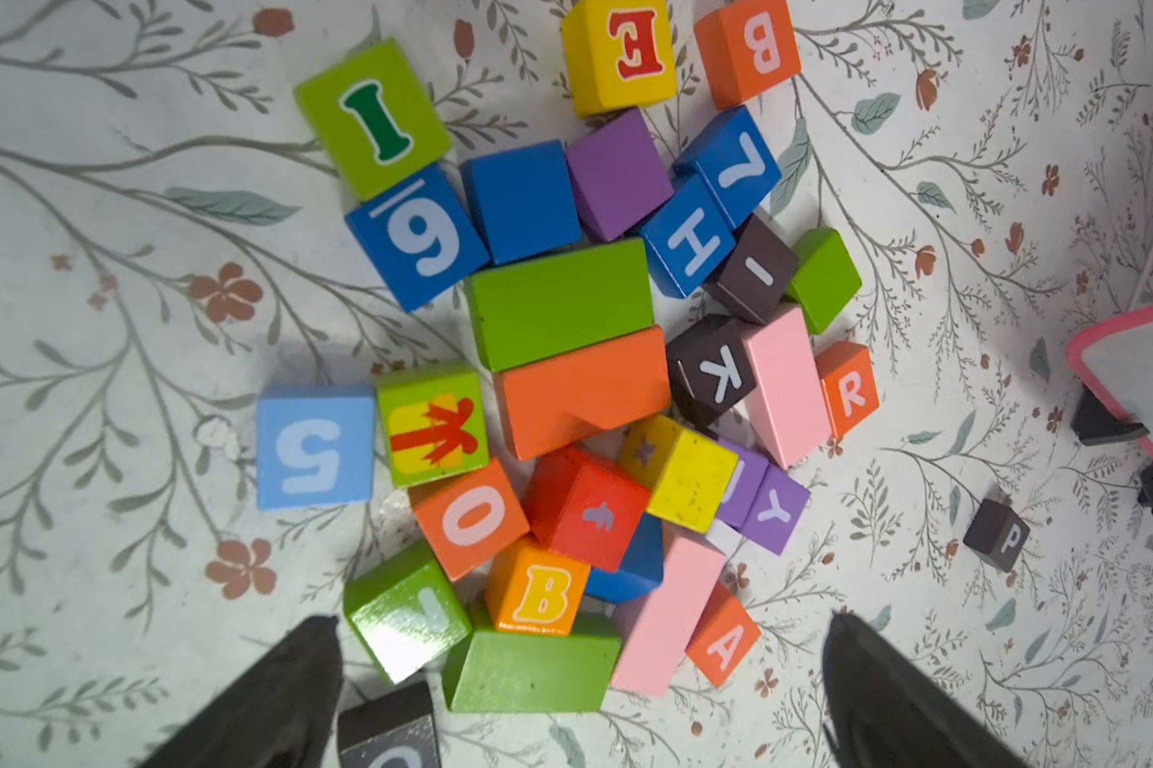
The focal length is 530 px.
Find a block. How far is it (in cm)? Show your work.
Location: (723, 645)
Opposite edges: (696, 666), (741, 606)
Span in the image = √((741 - 696)² + (666 - 606)²) = 75 px
Physical span ≈ 3.0 cm
Depth = focal length × physical span / span in the image = 530 × 3.0 / 75 = 21.2 cm
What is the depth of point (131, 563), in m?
0.145
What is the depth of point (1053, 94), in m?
0.281
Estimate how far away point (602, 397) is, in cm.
18.0
